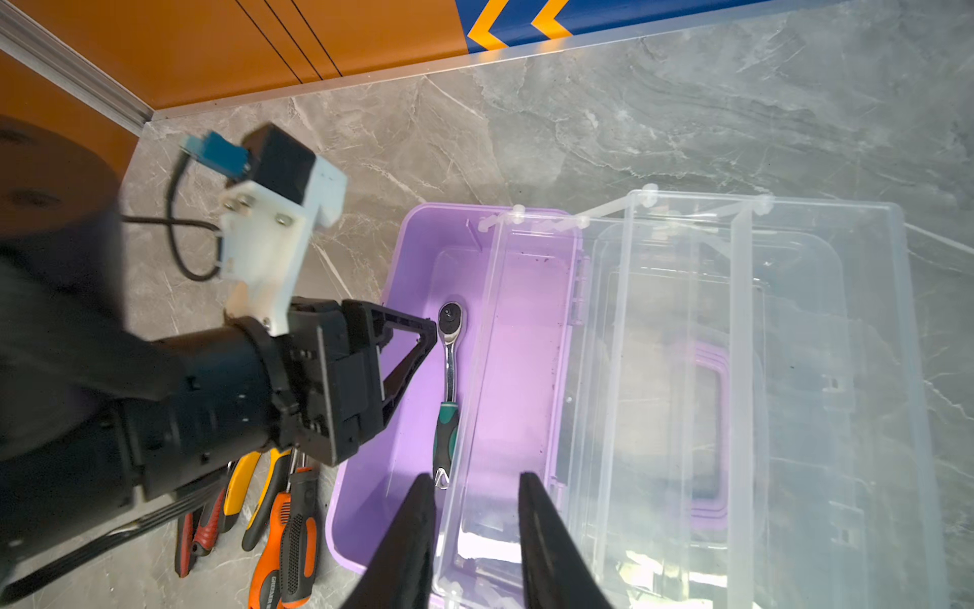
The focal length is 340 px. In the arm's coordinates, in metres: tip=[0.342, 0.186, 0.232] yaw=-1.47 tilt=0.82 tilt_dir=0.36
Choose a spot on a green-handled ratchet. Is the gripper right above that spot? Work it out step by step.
Green-handled ratchet: at (451, 313)
Where the gripper would land: (539, 440)
Error right in the image: about -0.075 m
Error up in the image: about 0.106 m
Image right, in the arm's axes = (cos(yaw), sin(yaw)) = (cos(-1.47), sin(-1.47)) = (0.101, -0.995)
Image up, in the arm's axes = (-sin(yaw), cos(yaw)) = (0.995, 0.101)
Move = error right * image right + error up * image up = -0.075 * (0.101, -0.995) + 0.106 * (0.995, 0.101) = (0.098, 0.085) m
New position = tip + move = (0.342, 0.186) + (0.098, 0.085) = (0.440, 0.271) m
Distance to move = sqrt(0.098^2 + 0.085^2) = 0.130 m
Lined up (within 0.02 m)? 0.130 >= 0.02, so no
